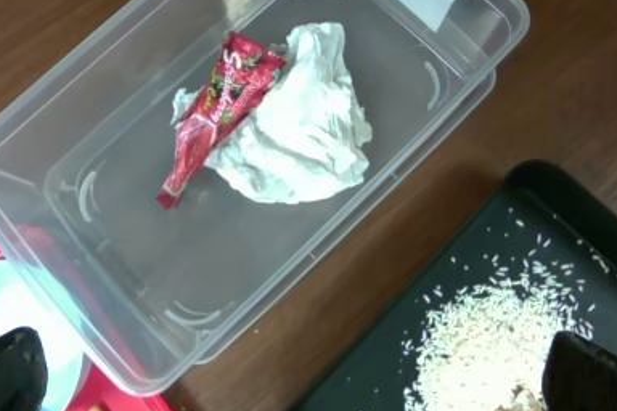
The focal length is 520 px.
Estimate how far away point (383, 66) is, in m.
0.42
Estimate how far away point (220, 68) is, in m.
0.39
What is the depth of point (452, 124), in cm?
40.6
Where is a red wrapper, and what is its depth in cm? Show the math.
Position in the image: (246, 69)
Opposite edges: (168, 207), (258, 45)
Size in pixels = sqrt((258 - 168)^2 + (207 - 45)^2) = 185 px
True size ≈ 13.7 cm
Distance = focal length * true size / size in pixels = 520 * 13.7 / 185 = 38.5 cm
